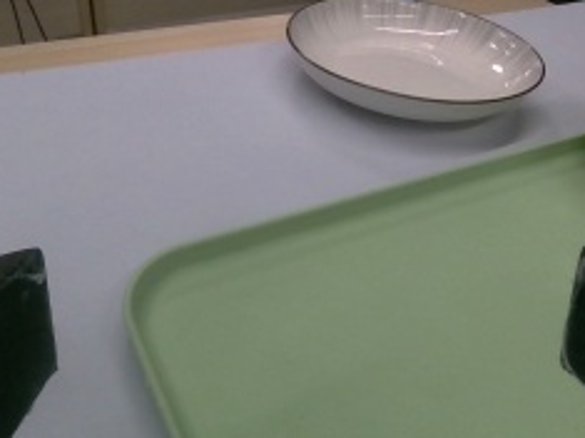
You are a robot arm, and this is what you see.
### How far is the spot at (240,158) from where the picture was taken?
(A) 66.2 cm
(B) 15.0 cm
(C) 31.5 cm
(C) 31.5 cm

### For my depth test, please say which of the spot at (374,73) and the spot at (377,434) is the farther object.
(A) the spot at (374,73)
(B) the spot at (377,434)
(A) the spot at (374,73)

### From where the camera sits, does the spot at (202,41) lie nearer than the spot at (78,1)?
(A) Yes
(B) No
(A) Yes

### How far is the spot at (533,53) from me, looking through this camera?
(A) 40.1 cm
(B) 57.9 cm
(A) 40.1 cm

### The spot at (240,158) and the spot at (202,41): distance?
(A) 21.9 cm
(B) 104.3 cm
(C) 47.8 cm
(A) 21.9 cm

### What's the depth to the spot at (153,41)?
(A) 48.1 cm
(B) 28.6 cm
(A) 48.1 cm

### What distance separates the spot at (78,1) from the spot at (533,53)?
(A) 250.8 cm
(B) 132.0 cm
(B) 132.0 cm

